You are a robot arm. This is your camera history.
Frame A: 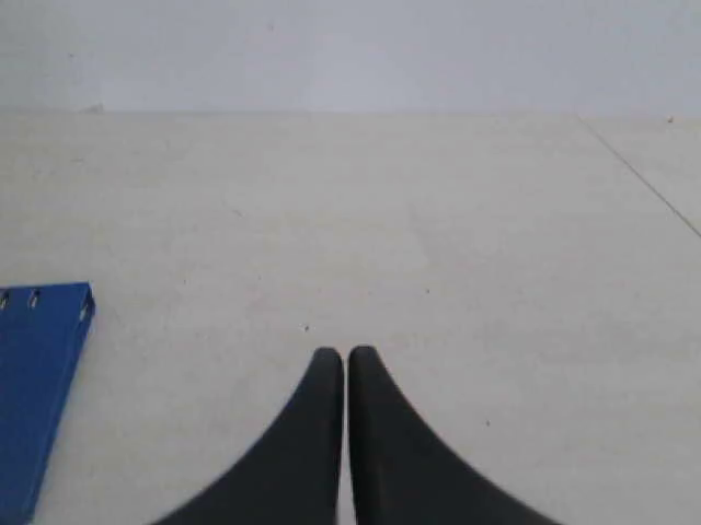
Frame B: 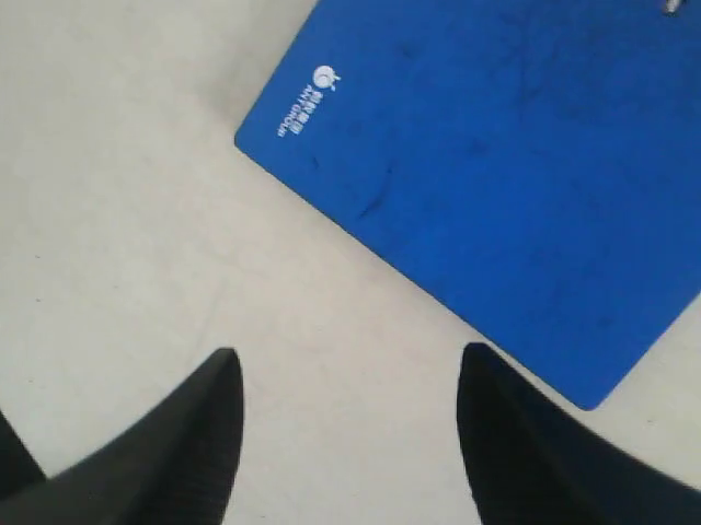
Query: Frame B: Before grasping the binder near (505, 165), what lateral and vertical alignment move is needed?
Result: 6.4cm right and 2.5cm up
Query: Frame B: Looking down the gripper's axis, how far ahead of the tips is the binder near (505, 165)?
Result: 10.9cm
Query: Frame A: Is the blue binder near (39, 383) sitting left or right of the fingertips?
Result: left
